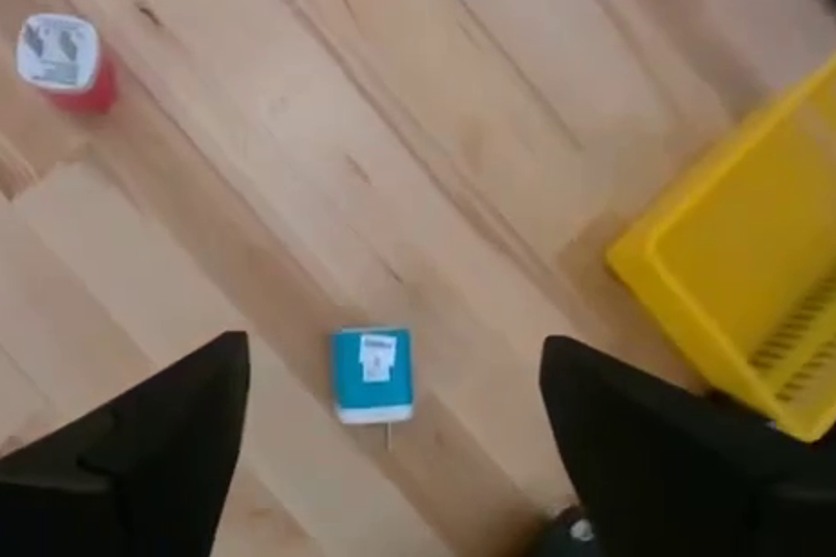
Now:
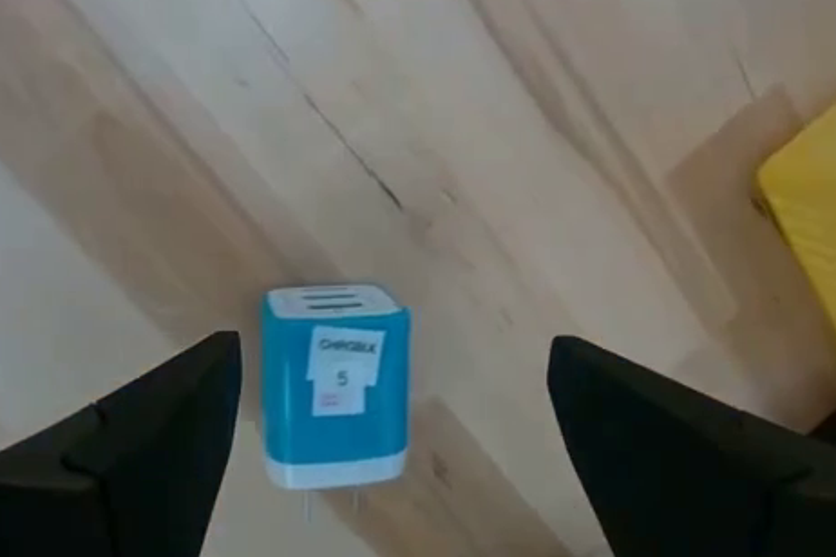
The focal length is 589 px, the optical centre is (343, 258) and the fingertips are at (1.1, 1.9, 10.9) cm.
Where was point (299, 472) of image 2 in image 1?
[353, 413]
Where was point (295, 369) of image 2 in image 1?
[352, 357]
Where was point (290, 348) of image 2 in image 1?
[349, 346]
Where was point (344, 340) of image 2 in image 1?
[376, 341]
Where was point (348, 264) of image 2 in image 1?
[375, 315]
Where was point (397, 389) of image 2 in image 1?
[405, 369]
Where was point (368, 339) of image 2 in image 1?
[388, 340]
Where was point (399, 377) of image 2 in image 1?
[405, 364]
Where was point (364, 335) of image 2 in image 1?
[386, 338]
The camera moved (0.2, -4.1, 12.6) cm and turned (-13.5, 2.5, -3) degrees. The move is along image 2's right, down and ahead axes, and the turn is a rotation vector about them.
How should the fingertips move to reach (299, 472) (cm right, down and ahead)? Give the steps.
Same point in image 1: (353, 413)
Lens distortion: small
Corrected for the turn = (353, 413) rotated by (13.5, -2.5, 3) degrees = (323, 270)
Parallax in y = 270 - 472 = -202 px
Pixels from centre = 270 - 258 = 12 px
Depth = (focal length * move down - pixels from centre * move ahead) / parallax = (589 * (-4.1) - 12 * 12.6) / (-202) = (-2414.9 - 151.2) / (-202) = -2566.1 / (-202) = 12.7 cm
Right of the camera = (x - centre x) * depth / focal length = (299 - 343) * 12.7 / 589 = -0.9 cm
Down from the camera = (y - centre y) * depth / focal length = (472 - 258) * 12.7 / 589 = 4.6 cm
From the fingertips = (right, down, depth) - fingertips = (-0.9, 4.6, 12.7) - (1.1, 1.9, 10.9) = (-2.0, 2.7, 1.8) cm
Would the fingertips close on that exact spot? no
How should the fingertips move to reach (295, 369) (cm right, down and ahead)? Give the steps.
Same point in image 1: (352, 357)
Lens distortion: small
Corrected for the turn = (352, 357) rotated by (13.5, -2.5, 3) degrees = (325, 217)
Parallax in y = 217 - 369 = -152 px
Pixels from centre = 217 - 258 = -41 px
Depth = (focal length * move down - pixels from centre * move ahead) / parallax = (589 * (-4.1) - (-41) * 12.6) / (-152) = (-2414.9 - (-516.6)) / (-152) = -1898.3 / (-152) = 12.5 cm
Right of the camera = (x - centre x) * depth / focal length = (295 - 343) * 12.5 / 589 = -1.0 cm
Down from the camera = (y - centre y) * depth / focal length = (369 - 258) * 12.5 / 589 = 2.4 cm
From the fingertips = (right, down, depth) - fingertips = (-1.0, 2.4, 12.5) - (1.1, 1.9, 10.9) = (-2.1, 0.5, 1.6) cm
Would the fingertips close on that exact spot? maybe
